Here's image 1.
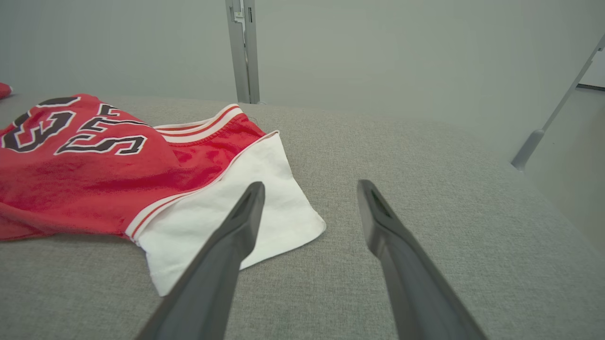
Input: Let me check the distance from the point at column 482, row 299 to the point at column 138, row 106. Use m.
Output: 0.521
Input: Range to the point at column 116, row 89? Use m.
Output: 0.771
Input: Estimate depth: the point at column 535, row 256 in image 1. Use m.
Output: 0.207
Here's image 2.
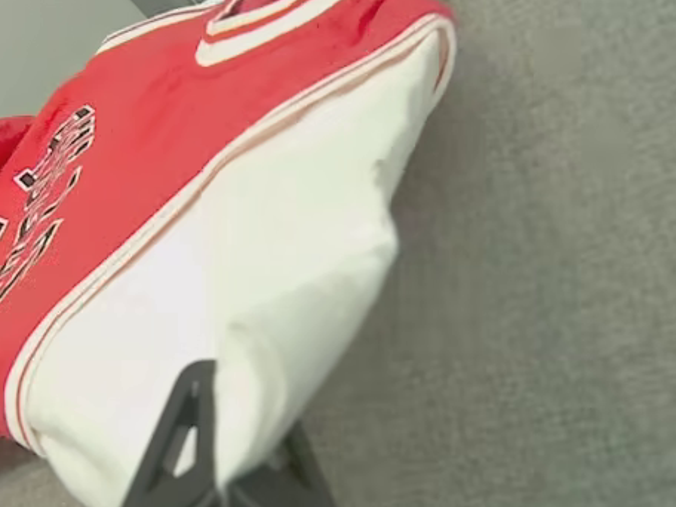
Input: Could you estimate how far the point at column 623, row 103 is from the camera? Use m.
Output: 0.197
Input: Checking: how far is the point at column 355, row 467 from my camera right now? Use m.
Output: 0.173
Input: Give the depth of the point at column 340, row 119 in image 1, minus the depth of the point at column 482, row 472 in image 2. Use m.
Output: 0.250
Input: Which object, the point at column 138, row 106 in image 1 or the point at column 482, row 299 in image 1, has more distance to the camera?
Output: point at column 138, row 106 in image 1
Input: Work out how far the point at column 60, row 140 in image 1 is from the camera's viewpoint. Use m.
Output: 0.200
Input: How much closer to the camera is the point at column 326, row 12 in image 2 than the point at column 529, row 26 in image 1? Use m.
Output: 0.357
